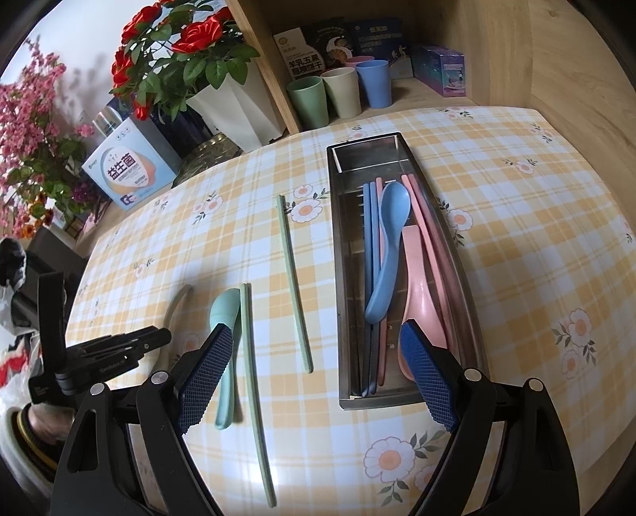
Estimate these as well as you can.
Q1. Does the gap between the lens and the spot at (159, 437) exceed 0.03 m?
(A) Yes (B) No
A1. A

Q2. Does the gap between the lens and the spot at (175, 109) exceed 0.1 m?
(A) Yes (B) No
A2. A

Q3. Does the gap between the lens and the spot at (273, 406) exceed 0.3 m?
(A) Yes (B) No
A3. B

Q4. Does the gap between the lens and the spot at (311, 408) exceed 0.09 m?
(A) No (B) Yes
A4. B

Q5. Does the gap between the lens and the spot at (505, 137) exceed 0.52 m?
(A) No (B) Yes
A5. A

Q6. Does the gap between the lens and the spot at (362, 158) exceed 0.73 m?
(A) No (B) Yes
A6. A

